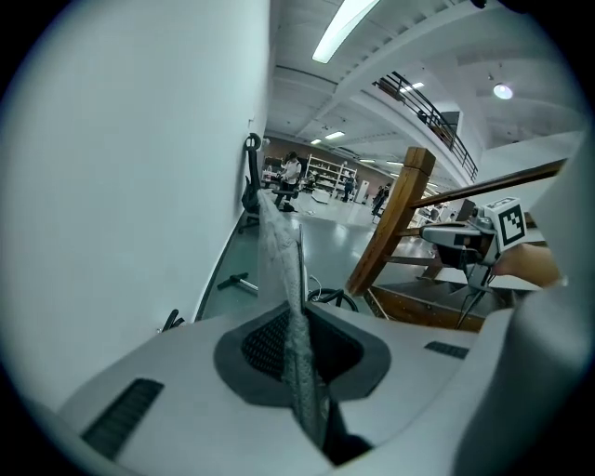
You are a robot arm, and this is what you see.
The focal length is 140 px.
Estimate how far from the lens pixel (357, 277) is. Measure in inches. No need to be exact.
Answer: 46 in
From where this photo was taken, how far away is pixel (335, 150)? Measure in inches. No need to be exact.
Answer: 179 in
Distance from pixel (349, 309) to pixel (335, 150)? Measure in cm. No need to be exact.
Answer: 518 cm
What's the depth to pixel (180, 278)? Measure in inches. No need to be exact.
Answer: 20 in
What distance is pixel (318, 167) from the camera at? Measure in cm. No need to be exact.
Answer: 469 cm
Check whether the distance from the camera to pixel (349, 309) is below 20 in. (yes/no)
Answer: no
